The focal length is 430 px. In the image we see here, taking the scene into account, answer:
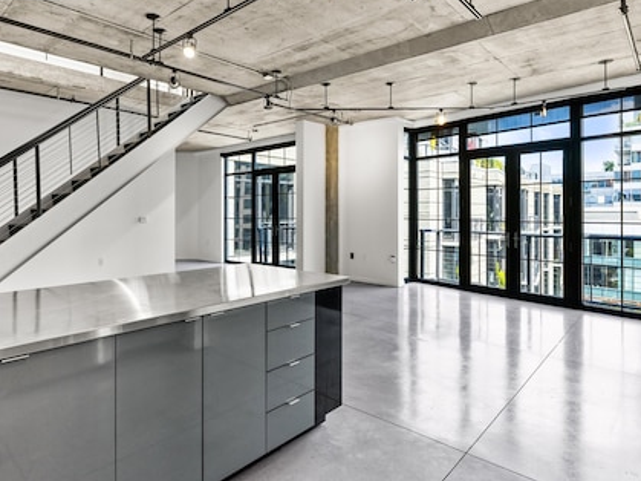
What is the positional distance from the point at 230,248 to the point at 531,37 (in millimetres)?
8627

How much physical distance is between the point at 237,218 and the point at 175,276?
27.9ft

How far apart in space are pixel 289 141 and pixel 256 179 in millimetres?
1445

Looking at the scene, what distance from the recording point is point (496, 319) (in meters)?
5.94

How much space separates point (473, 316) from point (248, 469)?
4.37 metres

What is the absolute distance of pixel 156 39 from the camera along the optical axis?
4.52m

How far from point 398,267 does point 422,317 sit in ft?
7.25

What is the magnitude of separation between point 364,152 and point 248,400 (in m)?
6.73

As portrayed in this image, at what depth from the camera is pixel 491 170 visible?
7456mm

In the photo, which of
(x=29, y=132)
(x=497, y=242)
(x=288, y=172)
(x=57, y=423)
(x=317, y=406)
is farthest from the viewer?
(x=288, y=172)

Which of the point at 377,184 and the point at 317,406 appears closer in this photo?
the point at 317,406

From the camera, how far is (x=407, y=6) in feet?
13.0

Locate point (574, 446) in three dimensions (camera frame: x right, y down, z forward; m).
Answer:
(1.56, 1.26, 2.87)

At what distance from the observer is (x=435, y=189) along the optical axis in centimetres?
830

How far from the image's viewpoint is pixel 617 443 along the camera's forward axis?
2.92 m

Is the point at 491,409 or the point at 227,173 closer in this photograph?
the point at 491,409

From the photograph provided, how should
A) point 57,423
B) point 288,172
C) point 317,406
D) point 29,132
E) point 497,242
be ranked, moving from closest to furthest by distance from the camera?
point 57,423
point 317,406
point 29,132
point 497,242
point 288,172

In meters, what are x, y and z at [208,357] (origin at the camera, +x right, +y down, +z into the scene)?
(-0.55, 0.56, 2.09)

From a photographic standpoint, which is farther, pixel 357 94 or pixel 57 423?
pixel 357 94

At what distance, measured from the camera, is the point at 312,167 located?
827cm

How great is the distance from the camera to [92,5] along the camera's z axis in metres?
3.68

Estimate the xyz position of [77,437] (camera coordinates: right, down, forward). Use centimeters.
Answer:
(-92, 74, 162)

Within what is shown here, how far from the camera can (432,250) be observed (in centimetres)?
841
